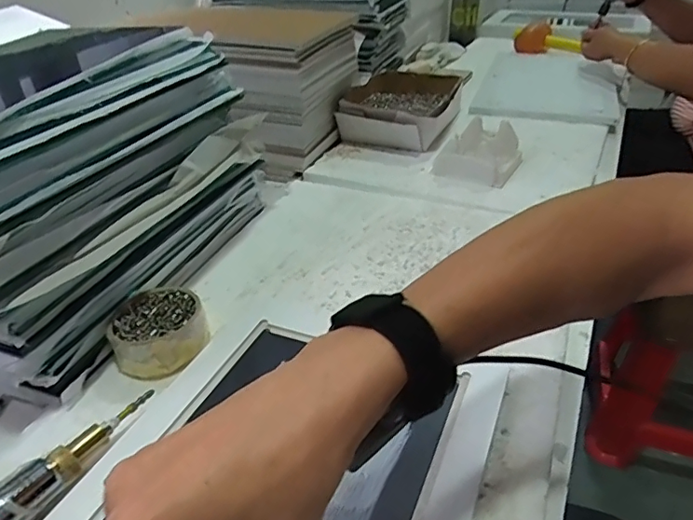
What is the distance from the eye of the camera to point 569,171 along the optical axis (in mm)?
867

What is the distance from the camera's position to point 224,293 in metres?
0.59

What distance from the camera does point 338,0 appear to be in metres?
1.02

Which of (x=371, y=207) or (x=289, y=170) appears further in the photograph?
(x=289, y=170)

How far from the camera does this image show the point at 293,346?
483 millimetres

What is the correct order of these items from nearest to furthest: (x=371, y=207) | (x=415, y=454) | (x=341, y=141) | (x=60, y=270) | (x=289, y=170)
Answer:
(x=415, y=454), (x=60, y=270), (x=371, y=207), (x=289, y=170), (x=341, y=141)

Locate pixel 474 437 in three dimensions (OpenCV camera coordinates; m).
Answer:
(0.094, 0.130, 0.388)

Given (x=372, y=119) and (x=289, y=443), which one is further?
(x=372, y=119)

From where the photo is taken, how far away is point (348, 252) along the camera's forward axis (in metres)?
0.62

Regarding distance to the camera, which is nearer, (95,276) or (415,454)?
(415,454)

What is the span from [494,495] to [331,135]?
67.8cm

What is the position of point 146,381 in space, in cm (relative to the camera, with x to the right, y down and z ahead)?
(-17.7, 10.8, 47.0)

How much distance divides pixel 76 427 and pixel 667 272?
438 millimetres

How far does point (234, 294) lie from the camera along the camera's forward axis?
1.914 ft

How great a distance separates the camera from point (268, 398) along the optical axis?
21.5cm

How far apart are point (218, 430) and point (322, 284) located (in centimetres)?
37.3

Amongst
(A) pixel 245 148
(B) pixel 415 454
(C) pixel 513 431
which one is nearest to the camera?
(B) pixel 415 454

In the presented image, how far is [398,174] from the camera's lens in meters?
0.82

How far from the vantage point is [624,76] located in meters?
1.30

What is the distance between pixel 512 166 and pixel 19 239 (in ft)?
2.21

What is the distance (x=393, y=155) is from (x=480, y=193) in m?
0.18

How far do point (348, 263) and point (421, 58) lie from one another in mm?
1023

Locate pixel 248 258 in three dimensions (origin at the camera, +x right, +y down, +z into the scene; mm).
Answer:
(-117, -2, 632)
